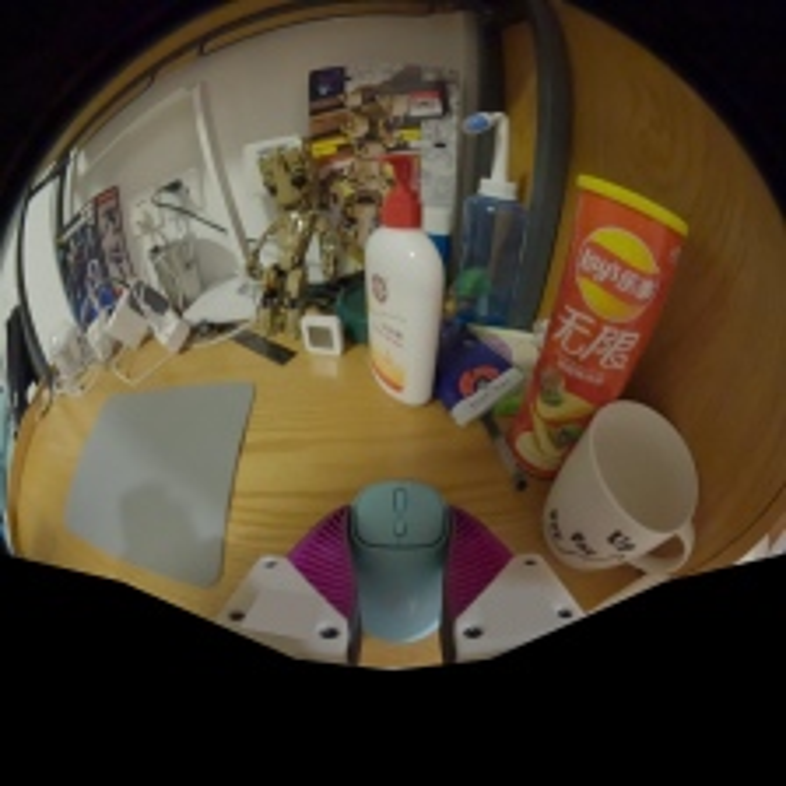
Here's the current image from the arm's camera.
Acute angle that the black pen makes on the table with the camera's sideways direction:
76 degrees
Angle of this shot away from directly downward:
45 degrees
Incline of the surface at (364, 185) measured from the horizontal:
89 degrees
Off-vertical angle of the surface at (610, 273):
0 degrees
